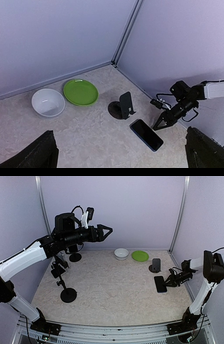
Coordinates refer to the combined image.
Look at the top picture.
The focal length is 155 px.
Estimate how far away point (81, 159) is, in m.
0.413
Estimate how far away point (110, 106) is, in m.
0.641
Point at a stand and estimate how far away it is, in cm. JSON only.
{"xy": [124, 107], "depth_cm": 58.7}
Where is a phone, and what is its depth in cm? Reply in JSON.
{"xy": [146, 134], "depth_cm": 57.2}
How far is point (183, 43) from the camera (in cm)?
68.3
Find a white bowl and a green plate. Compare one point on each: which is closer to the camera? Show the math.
White bowl: pixel (47, 102), depth ≈ 50.8 cm
Green plate: pixel (80, 92), depth ≈ 63.8 cm
Comparison: 50.8 < 63.8
Closer: white bowl
